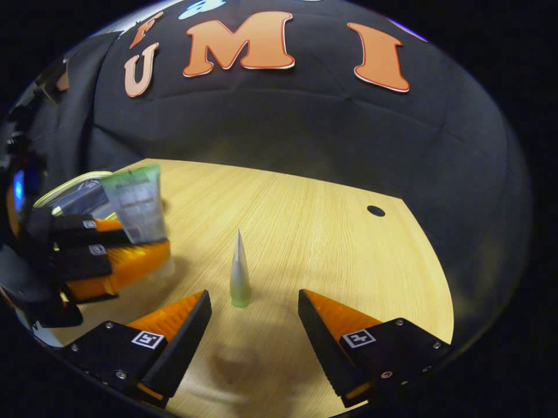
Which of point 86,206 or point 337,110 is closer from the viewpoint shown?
point 86,206

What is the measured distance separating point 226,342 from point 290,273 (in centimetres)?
15.0

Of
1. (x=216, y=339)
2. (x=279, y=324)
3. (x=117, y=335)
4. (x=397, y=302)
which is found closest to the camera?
(x=117, y=335)

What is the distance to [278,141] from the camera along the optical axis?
56.9cm

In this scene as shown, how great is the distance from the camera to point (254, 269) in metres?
0.28

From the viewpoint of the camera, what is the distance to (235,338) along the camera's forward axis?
0.556ft

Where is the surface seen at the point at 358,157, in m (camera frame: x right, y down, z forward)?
(0.247, -0.182, 0.531)

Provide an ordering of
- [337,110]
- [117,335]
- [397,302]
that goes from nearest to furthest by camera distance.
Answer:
[117,335], [397,302], [337,110]

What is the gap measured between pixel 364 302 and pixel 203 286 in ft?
0.79

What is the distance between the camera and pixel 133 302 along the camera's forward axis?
0.18m

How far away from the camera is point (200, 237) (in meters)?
0.33

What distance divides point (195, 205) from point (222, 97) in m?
0.40

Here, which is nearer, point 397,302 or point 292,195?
point 397,302

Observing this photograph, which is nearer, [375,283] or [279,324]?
[279,324]

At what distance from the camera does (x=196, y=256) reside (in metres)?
0.28

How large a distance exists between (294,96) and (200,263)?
51.8 centimetres

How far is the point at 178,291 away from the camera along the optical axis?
0.22 meters

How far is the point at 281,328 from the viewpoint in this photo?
19.0 centimetres

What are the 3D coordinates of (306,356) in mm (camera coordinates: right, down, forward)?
(42, 188, 154)

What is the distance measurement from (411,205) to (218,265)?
26.33 inches

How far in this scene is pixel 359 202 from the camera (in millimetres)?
513

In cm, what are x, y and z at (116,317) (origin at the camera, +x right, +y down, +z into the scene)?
(-21.6, 16.5, 14.5)

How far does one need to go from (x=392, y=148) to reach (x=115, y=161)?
40.51 inches
